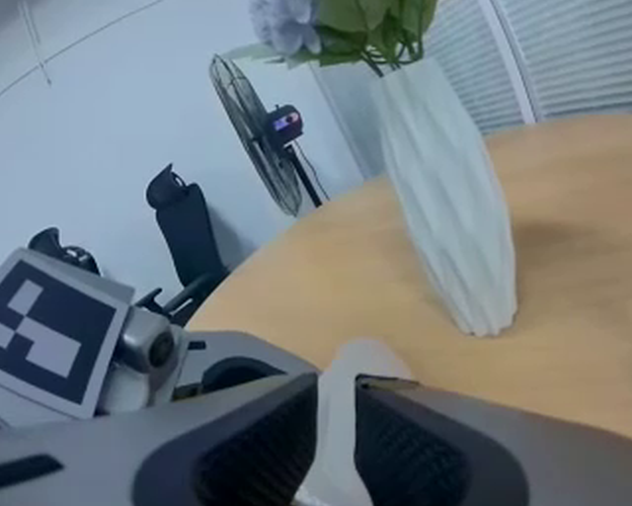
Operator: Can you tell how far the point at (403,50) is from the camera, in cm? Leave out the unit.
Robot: 14.6
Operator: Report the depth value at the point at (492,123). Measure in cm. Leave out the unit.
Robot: 74.8
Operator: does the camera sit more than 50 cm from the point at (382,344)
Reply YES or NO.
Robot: NO
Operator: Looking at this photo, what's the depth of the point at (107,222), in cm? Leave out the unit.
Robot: 157.9
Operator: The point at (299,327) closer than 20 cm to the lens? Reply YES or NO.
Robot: NO
